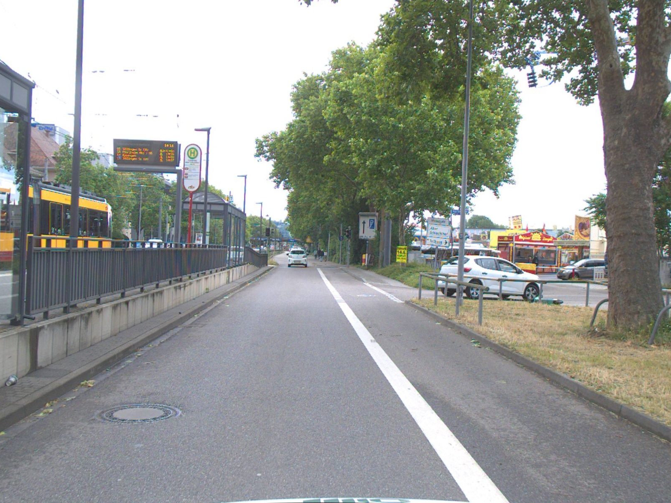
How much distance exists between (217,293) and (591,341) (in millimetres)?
13007

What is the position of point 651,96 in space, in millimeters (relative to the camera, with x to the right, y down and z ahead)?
(5810, -2719, 12582)

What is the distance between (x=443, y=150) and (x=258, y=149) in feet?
78.4

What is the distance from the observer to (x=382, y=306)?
18.9 m

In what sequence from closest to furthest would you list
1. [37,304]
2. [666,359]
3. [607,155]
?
[37,304] → [666,359] → [607,155]

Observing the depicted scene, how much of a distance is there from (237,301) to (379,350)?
969 cm

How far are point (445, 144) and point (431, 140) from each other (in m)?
1.00

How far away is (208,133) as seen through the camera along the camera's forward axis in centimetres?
2227

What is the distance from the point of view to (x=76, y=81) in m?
9.43

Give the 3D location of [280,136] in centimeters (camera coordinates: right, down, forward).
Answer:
(-430, -865, 5306)

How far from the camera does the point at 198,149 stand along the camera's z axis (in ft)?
66.5

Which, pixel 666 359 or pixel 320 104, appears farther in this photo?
pixel 320 104

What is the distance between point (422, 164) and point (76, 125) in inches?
1096

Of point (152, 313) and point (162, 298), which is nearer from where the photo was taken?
point (152, 313)

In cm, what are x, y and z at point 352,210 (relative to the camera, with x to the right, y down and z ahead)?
(156, -365, 6372)

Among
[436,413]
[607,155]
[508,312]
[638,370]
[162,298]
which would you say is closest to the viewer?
[436,413]

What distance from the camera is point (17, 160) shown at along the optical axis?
7.30 m

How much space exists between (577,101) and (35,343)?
16.7 meters

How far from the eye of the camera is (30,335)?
23.7 ft

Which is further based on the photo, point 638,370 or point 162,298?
point 162,298

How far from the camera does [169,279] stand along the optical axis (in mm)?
15615

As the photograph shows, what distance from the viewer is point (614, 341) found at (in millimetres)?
11458

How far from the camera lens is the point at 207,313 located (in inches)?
637
